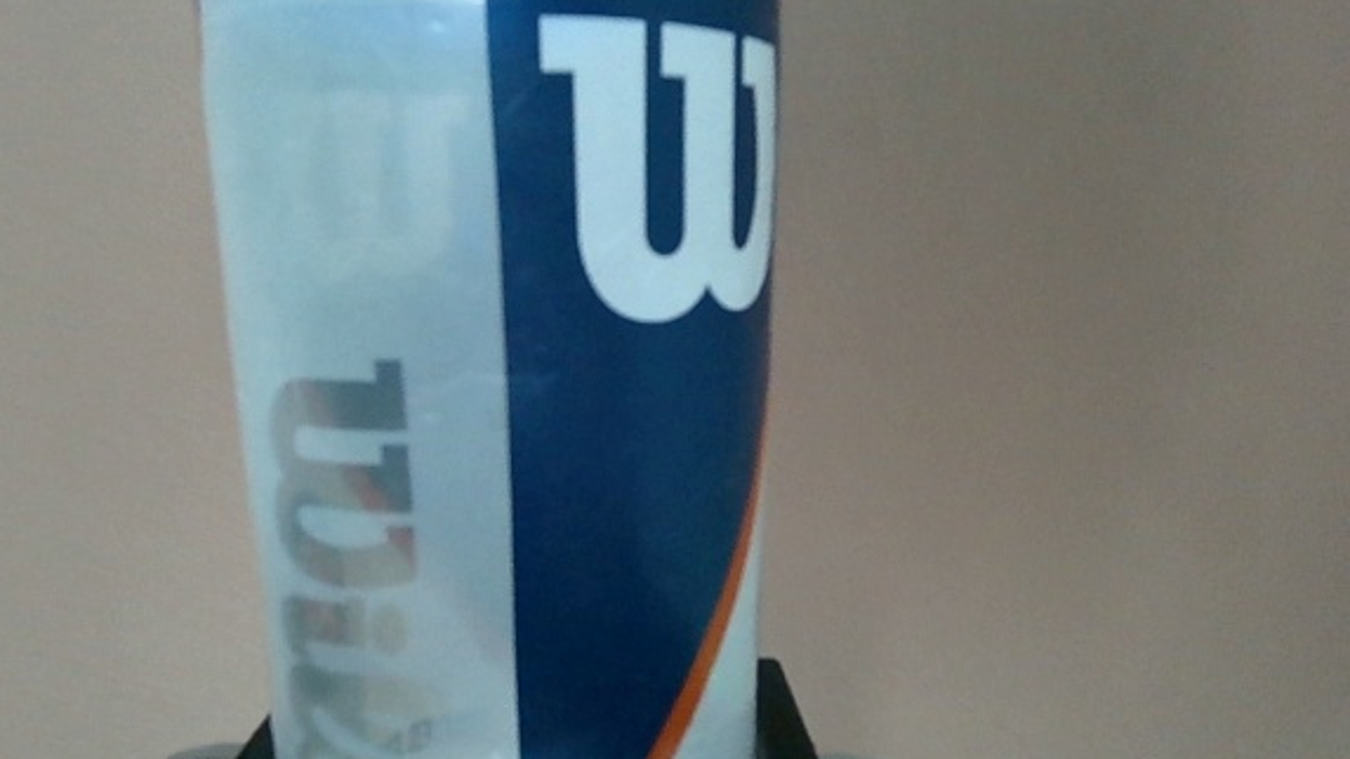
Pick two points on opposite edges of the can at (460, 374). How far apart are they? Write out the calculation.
Actual span ≈ 6.2 cm
Endpoints: (236, 374), (766, 374)
Span in pixels = 766 - 236 = 530 px
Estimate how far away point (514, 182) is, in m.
0.090
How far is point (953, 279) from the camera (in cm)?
24.4
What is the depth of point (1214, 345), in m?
0.249
